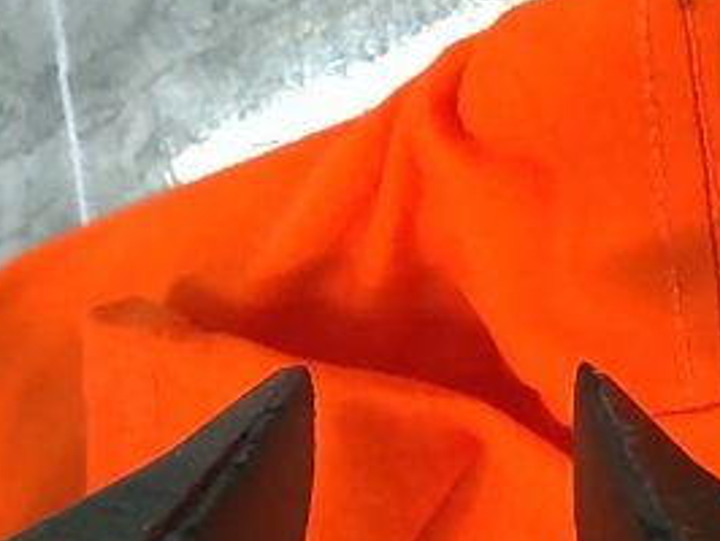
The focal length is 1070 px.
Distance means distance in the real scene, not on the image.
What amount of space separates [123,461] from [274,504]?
0.471 ft

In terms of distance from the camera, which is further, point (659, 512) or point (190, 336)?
point (190, 336)

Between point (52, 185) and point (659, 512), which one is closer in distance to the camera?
point (659, 512)

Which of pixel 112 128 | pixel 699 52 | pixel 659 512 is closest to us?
pixel 659 512

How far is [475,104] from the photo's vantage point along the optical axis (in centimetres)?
18.4

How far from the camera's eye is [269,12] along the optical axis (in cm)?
23.0

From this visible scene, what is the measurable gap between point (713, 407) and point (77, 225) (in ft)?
0.530

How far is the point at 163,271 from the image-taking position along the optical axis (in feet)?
0.817

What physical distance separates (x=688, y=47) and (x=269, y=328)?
0.367 ft

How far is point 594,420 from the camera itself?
12.3 centimetres

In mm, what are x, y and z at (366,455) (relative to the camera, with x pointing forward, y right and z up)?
(220, 2, -38)

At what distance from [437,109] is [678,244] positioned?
0.050 meters

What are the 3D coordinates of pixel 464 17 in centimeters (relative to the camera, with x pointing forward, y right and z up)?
(21.0, 2.1, 5.0)

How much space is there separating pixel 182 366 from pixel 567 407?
85mm

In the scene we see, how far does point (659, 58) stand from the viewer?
0.162m

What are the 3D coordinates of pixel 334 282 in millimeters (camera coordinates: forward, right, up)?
(223, -5, -3)

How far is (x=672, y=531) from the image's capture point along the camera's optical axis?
87 mm

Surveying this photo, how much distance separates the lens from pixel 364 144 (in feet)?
0.692

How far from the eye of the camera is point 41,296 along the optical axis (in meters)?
0.271

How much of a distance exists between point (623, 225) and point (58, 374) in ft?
0.515

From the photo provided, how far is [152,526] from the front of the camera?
0.093 m

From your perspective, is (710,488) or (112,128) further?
(112,128)

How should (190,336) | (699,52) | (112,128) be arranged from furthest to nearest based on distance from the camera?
(112,128) > (190,336) > (699,52)
